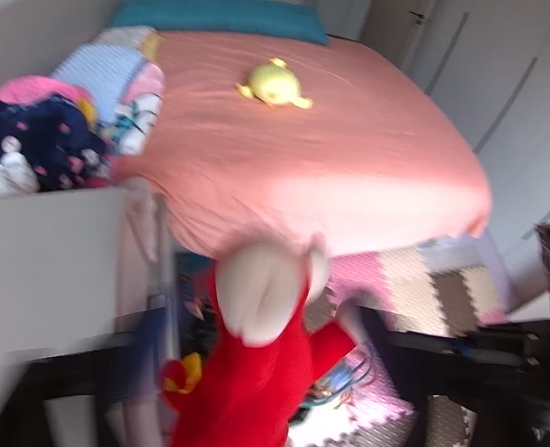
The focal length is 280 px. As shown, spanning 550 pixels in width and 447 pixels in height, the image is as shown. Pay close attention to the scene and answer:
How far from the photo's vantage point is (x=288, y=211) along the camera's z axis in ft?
2.803

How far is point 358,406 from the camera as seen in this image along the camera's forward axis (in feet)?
2.792

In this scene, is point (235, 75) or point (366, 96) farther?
point (366, 96)

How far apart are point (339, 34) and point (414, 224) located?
3433 millimetres

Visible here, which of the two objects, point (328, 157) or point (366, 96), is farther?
point (366, 96)

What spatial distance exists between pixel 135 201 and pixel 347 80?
3.919 ft

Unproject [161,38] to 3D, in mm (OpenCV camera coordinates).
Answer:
(-626, -1042, 1212)

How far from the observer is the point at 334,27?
10.234 feet

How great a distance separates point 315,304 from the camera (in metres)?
1.061

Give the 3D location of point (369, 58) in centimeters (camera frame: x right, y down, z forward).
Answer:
(67.6, -115.4, 163.1)

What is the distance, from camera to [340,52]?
5.112 ft

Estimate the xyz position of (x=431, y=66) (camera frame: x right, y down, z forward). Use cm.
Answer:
(142.6, -140.5, 192.9)

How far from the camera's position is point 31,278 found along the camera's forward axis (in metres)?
0.200

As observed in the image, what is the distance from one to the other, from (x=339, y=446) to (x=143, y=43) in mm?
1894

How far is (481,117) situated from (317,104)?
60.47 inches

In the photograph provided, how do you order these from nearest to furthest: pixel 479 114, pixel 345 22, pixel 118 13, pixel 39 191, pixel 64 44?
1. pixel 39 191
2. pixel 64 44
3. pixel 118 13
4. pixel 479 114
5. pixel 345 22

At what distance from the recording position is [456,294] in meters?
1.238

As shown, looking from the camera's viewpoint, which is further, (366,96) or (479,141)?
(479,141)

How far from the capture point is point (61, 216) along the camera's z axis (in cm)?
24.8

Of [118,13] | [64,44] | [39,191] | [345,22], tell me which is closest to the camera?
[39,191]

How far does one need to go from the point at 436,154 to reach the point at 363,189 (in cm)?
51.7

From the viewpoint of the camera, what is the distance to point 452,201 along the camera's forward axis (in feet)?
3.446

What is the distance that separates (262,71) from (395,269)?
105.1cm
